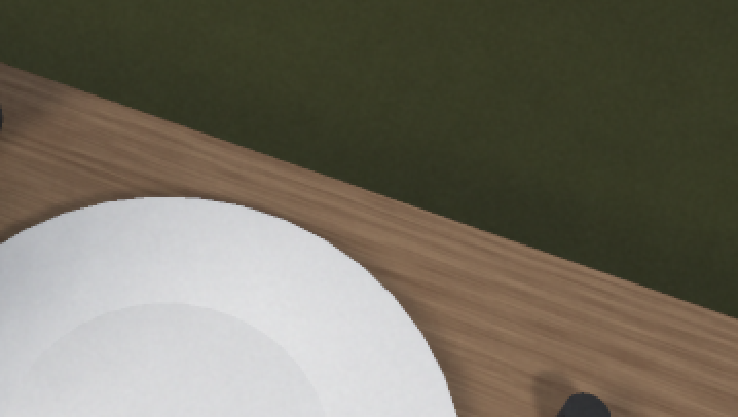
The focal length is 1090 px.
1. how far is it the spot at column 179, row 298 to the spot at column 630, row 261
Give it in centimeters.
118.6
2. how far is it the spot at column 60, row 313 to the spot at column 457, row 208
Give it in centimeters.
115.8
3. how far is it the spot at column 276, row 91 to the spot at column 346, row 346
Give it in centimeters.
123.0
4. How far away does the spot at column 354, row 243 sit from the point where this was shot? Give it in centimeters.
54.7
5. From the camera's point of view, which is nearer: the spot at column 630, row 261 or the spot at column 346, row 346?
spot at column 346, row 346
